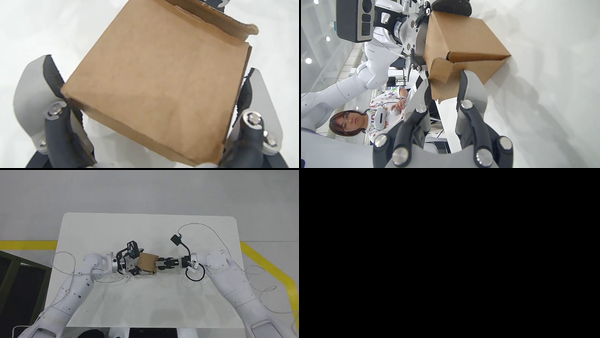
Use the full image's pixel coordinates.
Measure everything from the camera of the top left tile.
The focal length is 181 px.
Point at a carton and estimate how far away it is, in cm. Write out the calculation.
Position in the image: (168, 55)
Edges: (102, 34), (235, 105)
Size in the image = sqrt((235 - 102)**2 + (105 - 34)**2) = 151 px
Physical size ~ 8.2 cm
Depth = focal length * physical size / size in the image = 181 * 8.2 / 151 = 9.8 cm
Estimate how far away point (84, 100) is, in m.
0.081
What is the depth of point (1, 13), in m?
0.177
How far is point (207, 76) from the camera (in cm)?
9.8
